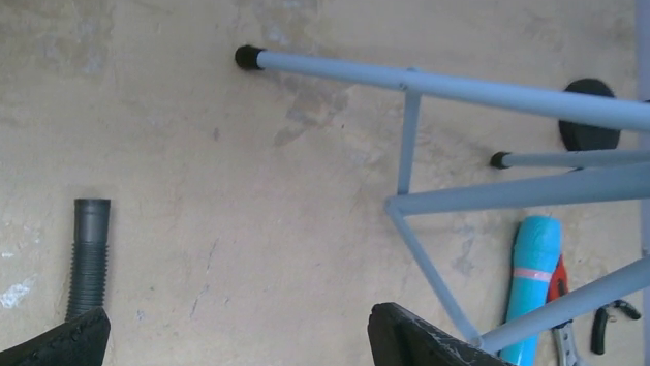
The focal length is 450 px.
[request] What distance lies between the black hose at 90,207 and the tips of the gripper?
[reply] approx 19.9 cm
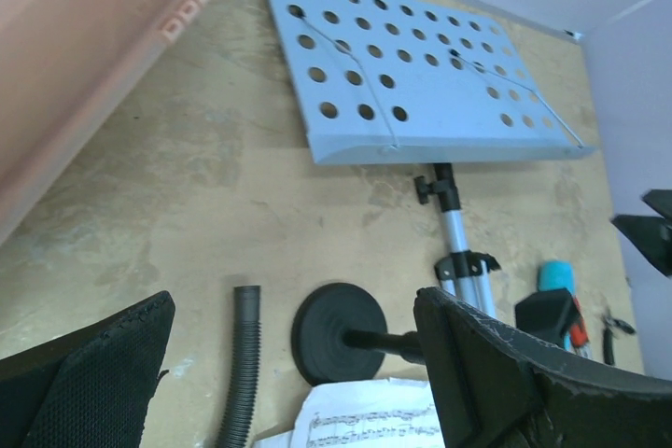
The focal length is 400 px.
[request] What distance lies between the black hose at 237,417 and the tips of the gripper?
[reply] approx 23.4 cm
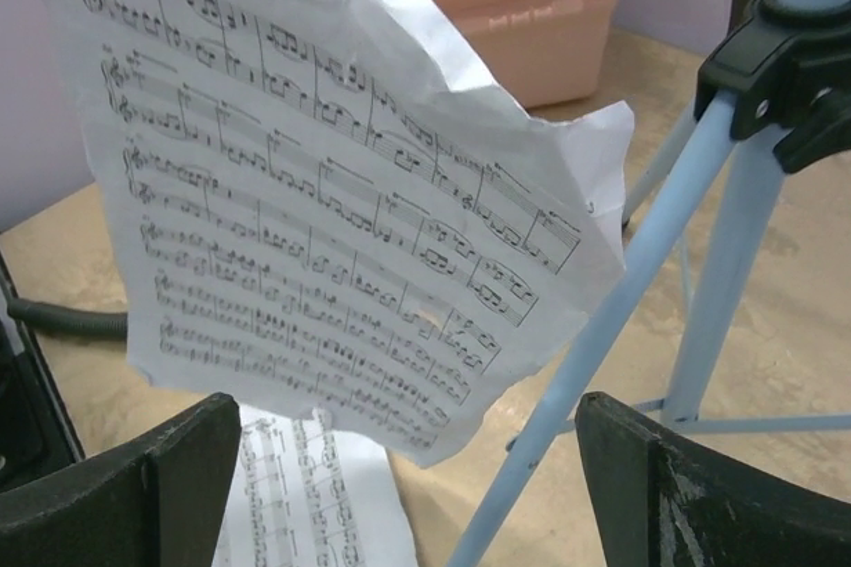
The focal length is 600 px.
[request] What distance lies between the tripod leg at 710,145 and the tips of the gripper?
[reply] approx 12.3 cm
